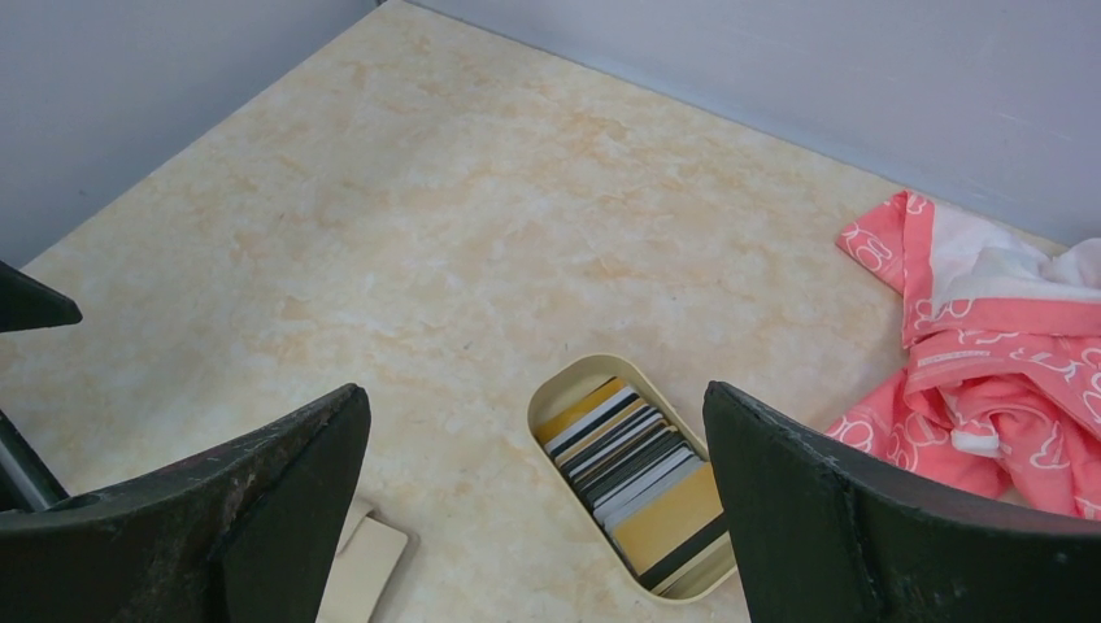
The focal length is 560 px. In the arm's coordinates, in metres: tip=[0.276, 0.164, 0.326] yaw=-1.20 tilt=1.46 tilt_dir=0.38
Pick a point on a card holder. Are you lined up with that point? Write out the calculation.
Card holder: at (593, 369)
Spot straight below the gripper: (580, 583)
Error right in the image ≈ 0.018 m
Error up in the image ≈ 0.156 m
Image right, in the arm's axes = (cos(yaw), sin(yaw)) = (cos(-1.20), sin(-1.20)) = (0.362, -0.932)
Image up, in the arm's axes = (-sin(yaw), cos(yaw)) = (0.932, 0.362)
Move = error right · image right + error up · image up = 0.018 · (0.362, -0.932) + 0.156 · (0.932, 0.362) = (0.152, 0.040) m
New position = tip + move = (0.276, 0.164) + (0.152, 0.040) = (0.428, 0.204) m
Distance to move = √(0.152² + 0.040²) = 0.157 m
Lined up (within 0.02 m)? 0.157 ≥ 0.02, so no
